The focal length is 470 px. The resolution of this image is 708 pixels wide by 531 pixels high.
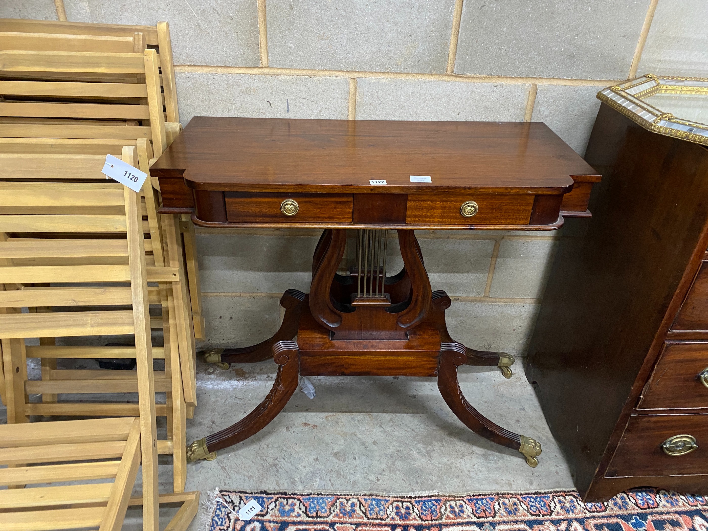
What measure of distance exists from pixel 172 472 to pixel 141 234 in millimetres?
867

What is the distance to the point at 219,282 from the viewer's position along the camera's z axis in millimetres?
1814

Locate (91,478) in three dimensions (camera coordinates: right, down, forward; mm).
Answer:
(-588, 476, 1057)

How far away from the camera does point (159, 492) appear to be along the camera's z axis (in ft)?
4.82

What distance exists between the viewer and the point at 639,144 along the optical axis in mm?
1249

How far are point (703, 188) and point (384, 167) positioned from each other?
70 centimetres

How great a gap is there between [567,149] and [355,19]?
0.72 m

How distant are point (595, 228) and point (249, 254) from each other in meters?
1.18

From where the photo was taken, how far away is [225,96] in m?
1.49

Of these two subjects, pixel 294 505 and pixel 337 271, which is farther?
pixel 337 271

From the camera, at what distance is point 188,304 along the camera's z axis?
159 cm

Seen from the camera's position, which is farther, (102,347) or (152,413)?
(102,347)

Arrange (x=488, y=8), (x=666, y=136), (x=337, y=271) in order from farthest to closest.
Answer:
(x=337, y=271), (x=488, y=8), (x=666, y=136)

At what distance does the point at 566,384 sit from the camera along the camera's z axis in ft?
5.39

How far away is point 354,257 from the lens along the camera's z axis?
1.77 metres

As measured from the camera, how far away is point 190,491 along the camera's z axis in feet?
4.78

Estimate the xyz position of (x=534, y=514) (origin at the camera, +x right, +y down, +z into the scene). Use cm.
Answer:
(55, 76, 145)

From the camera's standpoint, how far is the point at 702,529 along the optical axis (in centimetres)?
142

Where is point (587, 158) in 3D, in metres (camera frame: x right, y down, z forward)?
(0.78, -0.36, 1.57)

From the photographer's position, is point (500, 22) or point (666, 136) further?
point (500, 22)

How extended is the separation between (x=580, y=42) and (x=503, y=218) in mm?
714

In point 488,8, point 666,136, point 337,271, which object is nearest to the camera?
point 666,136

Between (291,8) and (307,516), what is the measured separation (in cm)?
151
